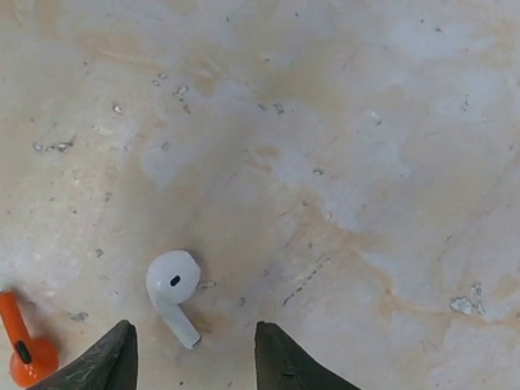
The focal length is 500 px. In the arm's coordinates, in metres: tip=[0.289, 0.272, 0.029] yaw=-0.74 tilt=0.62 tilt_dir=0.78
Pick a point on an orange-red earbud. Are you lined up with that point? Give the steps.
Orange-red earbud: pixel (22, 349)
Going straight down, the gripper lands at: (198, 312)
Offset right in the picture ≈ -0.054 m
Offset up in the picture ≈ -0.007 m
Picture right, in the arm's axes = (cos(yaw), sin(yaw)) = (cos(-0.74), sin(-0.74)) = (0.738, -0.674)
Picture up, in the arm's axes = (-sin(yaw), cos(yaw)) = (0.674, 0.738)
Move = offset right × picture right + offset up × picture up = -0.054 × (0.738, -0.674) + (-0.007) × (0.674, 0.738) = (-0.045, 0.031) m
New position = tip + move = (0.289, 0.272) + (-0.045, 0.031) = (0.244, 0.303) m
Length of the move = √((-0.045)² + 0.031²) = 0.055 m
Lined up (within 0.02 m)? 0.055 ≥ 0.02, so no
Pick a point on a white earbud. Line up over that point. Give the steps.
White earbud: pixel (175, 289)
Going straight down, the gripper lands at: (198, 312)
Offset right in the picture ≈ -0.007 m
Offset up in the picture ≈ 0.008 m
Picture right, in the arm's axes = (cos(yaw), sin(yaw)) = (cos(-0.74), sin(-0.74)) = (0.738, -0.674)
Picture up, in the arm's axes = (-sin(yaw), cos(yaw)) = (0.674, 0.738)
Move = offset right × picture right + offset up × picture up = -0.007 × (0.738, -0.674) + 0.008 × (0.674, 0.738) = (0.000, 0.011) m
New position = tip + move = (0.289, 0.272) + (0.000, 0.011) = (0.289, 0.283) m
Length of the move = √(0.000² + 0.011²) = 0.011 m
Lined up to begin with (within 0.02 m)? 0.011 < 0.02, so yes
